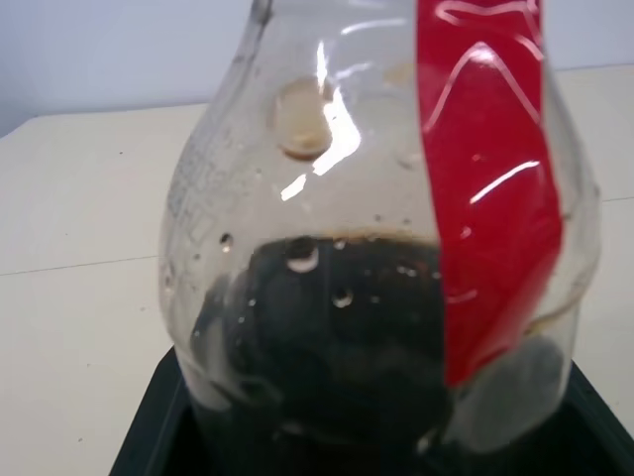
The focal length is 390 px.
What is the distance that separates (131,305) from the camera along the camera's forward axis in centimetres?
22.7

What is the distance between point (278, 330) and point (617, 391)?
139mm

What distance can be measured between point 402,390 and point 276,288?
6.9 cm

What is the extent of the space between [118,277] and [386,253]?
0.588ft

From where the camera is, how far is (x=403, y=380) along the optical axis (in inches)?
3.76

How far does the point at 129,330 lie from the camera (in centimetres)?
21.0

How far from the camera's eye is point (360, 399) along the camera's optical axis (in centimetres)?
8.2

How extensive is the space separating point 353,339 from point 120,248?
0.751 feet

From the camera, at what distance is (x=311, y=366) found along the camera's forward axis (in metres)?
0.10

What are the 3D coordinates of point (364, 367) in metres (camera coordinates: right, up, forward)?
(0.012, -0.031, 0.099)

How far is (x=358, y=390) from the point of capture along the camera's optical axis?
85mm

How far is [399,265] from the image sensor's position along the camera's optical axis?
0.17 meters

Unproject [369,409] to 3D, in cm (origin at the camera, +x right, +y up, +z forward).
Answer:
(1.1, -3.4, 7.9)

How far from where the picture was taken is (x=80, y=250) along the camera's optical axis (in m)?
0.29

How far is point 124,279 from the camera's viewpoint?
0.25 meters

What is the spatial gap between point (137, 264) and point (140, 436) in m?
0.23

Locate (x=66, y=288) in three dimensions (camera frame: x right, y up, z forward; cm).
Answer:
(-15.9, -2.9, 24.8)
